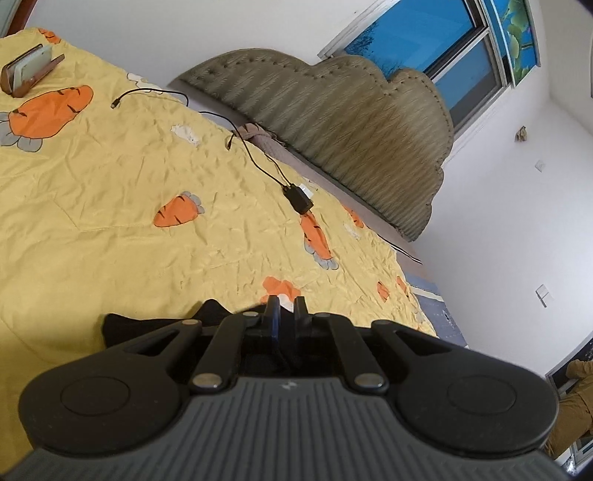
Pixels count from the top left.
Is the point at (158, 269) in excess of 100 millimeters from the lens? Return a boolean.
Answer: true
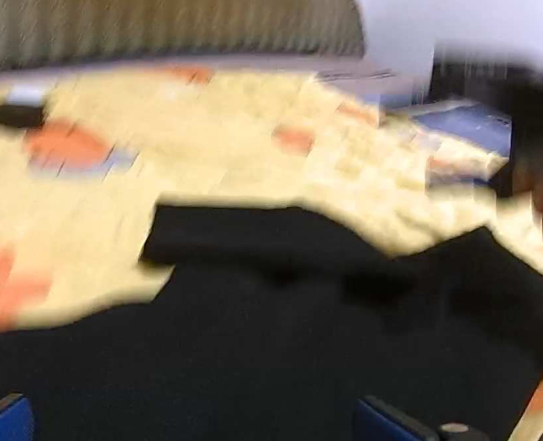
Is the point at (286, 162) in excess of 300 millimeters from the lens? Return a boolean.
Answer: true
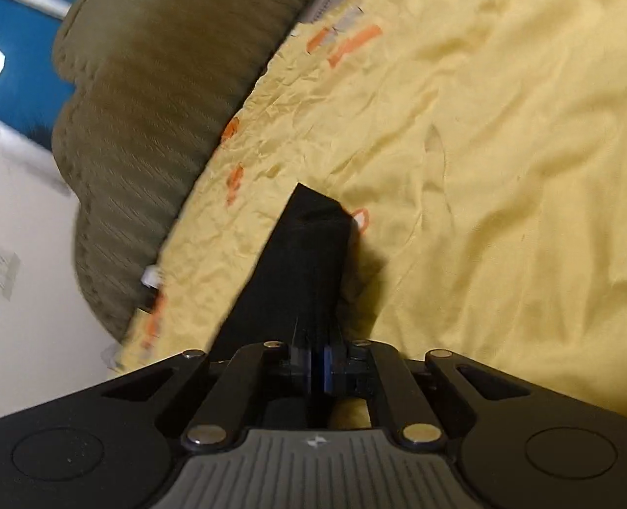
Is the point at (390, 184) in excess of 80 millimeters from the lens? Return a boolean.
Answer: true
